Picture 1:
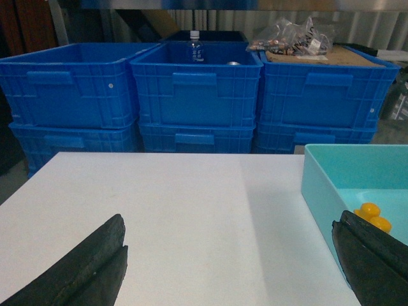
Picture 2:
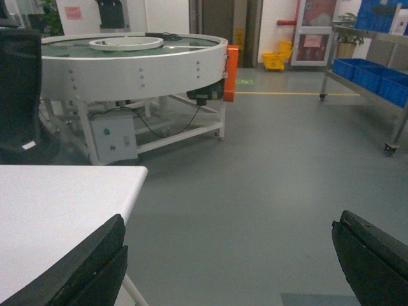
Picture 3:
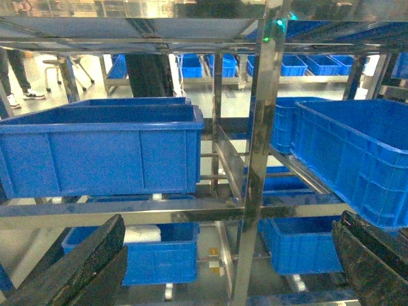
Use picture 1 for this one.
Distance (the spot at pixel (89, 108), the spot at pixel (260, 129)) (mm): 438
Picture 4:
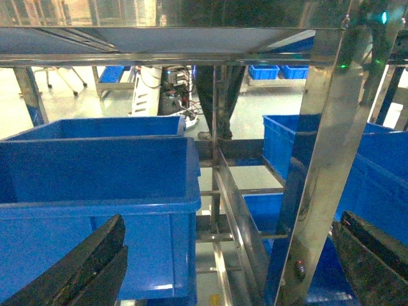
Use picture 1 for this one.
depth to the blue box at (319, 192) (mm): 421
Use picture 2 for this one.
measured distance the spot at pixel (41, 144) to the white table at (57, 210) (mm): 922
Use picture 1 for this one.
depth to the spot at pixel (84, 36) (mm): 1008
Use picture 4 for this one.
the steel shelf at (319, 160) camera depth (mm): 209
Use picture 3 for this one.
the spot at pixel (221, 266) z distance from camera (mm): 1136
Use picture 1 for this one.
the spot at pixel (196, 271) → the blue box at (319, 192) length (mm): 230
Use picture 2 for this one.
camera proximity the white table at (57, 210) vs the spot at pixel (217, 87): white table at (57, 210)
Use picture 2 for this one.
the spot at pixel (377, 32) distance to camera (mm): 2391
